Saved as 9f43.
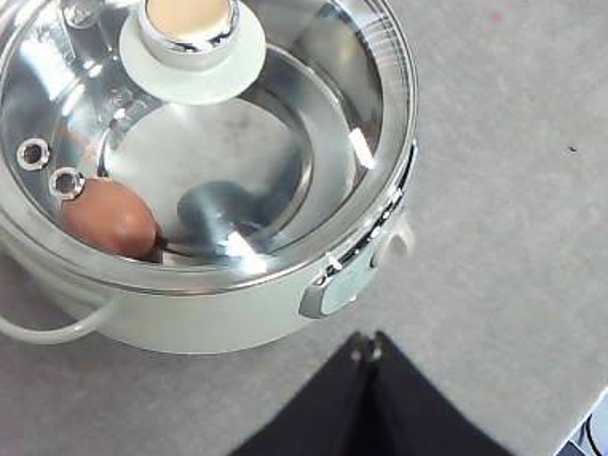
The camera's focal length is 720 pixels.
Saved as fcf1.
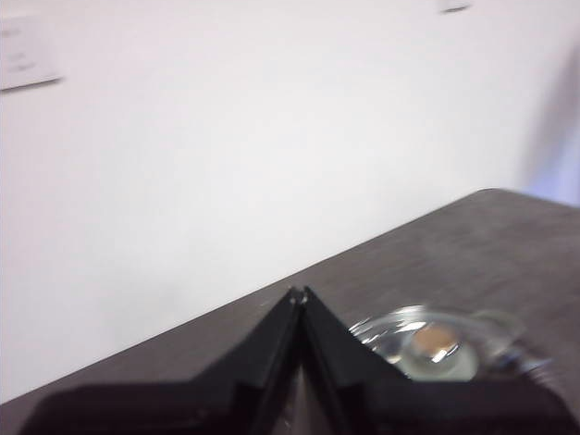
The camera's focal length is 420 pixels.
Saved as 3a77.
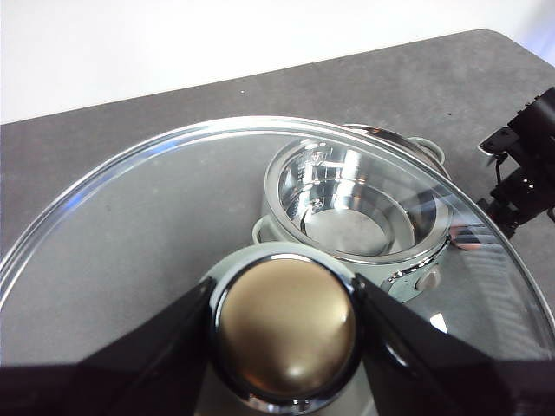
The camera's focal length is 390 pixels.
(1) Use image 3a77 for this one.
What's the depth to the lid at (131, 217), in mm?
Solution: 555
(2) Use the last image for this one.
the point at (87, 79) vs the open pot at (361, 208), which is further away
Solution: point at (87, 79)
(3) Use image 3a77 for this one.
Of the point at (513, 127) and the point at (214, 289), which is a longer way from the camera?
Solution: point at (513, 127)
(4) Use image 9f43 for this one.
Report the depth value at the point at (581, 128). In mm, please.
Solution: 548
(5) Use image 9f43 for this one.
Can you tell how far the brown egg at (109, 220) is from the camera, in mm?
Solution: 401
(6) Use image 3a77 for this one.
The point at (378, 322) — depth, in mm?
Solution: 99
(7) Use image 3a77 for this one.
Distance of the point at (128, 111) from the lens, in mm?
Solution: 776
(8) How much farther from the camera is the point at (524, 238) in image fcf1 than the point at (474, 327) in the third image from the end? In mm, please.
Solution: 381
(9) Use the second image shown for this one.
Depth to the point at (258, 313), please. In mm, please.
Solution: 789
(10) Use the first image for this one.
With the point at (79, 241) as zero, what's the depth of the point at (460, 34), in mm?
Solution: 218
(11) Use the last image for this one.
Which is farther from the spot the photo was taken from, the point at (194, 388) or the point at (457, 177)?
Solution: point at (457, 177)
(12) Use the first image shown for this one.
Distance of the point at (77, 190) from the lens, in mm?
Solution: 402
